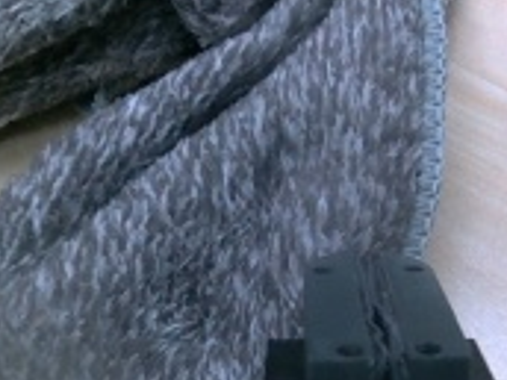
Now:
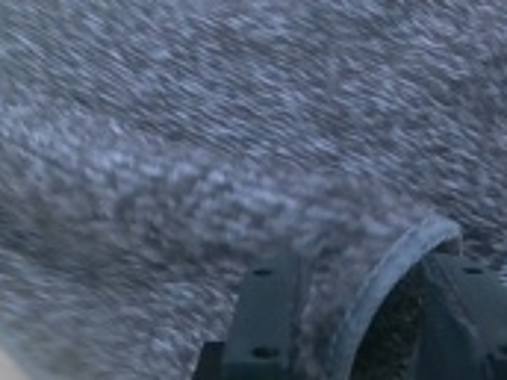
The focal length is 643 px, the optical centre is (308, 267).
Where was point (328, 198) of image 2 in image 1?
moved
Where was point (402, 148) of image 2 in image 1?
moved
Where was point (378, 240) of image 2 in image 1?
moved
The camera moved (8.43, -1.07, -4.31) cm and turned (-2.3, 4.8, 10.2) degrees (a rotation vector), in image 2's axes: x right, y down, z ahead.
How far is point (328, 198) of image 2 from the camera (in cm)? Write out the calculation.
Same point in image 1: it moved, so can't triangulate
Estimated depth ~ 14.2 cm
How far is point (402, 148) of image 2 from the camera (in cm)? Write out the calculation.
Same point in image 1: it moved, so can't triangulate
Estimated depth ~ 18.2 cm
